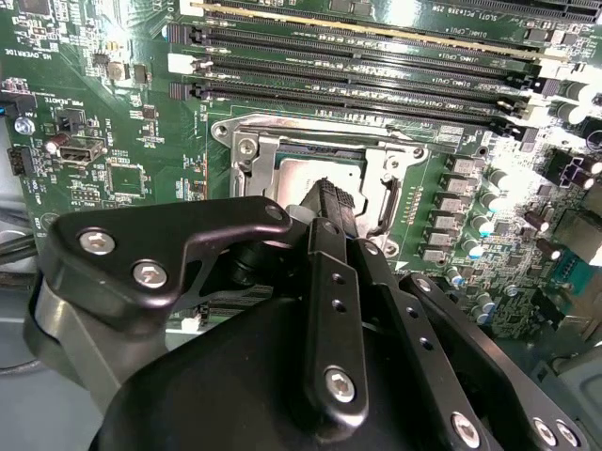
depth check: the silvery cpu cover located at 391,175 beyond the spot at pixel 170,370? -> Yes
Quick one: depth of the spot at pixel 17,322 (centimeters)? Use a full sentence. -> The distance between the lens and the spot at pixel 17,322 is 20.9 cm.
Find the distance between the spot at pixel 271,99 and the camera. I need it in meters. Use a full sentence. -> The spot at pixel 271,99 appears at a camera distance of 0.163 m.
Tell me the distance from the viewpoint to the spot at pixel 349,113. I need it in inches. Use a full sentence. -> Along the camera's viewing axis, the spot at pixel 349,113 is 6.6 in out.
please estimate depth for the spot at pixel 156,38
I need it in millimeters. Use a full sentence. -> The z-distance from the camera to the spot at pixel 156,38 is 151 mm.
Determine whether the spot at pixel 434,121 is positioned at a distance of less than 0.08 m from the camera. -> No
